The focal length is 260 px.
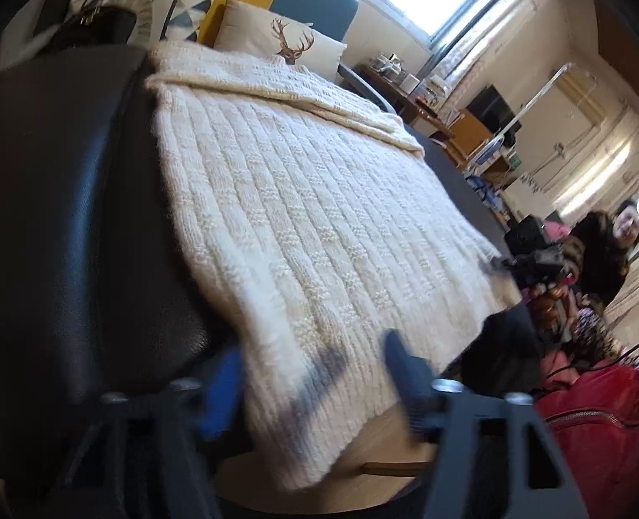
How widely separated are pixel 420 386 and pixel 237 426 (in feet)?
0.265

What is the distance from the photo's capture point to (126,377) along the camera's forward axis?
82mm

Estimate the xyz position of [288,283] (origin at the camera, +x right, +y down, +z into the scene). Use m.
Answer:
(-0.016, 0.012, 0.134)

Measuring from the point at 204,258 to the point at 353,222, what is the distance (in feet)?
0.379

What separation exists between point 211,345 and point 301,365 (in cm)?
4.3

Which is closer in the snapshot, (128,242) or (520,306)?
(128,242)

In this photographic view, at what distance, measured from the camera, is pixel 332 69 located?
84.5cm

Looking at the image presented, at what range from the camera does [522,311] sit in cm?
35.0

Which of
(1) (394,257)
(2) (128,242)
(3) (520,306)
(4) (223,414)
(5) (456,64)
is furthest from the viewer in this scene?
(5) (456,64)

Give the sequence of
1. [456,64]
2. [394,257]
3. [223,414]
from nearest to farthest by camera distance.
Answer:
[223,414], [394,257], [456,64]

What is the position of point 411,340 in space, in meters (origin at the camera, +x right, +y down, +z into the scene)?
(0.062, 0.054, 0.163)

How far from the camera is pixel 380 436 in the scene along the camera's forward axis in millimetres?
651

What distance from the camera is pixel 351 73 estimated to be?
2.885ft

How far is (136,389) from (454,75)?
1993 millimetres

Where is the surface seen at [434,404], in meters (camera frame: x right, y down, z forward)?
(0.038, 0.046, 0.069)

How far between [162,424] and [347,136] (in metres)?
0.325

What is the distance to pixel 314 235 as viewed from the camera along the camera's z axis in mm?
166

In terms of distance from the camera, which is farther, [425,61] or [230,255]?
[425,61]

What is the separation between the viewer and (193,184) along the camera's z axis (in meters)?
0.135

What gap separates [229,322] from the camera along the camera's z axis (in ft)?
0.388

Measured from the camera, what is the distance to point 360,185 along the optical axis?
0.786ft

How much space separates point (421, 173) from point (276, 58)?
0.327 meters

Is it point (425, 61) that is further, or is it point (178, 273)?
point (425, 61)
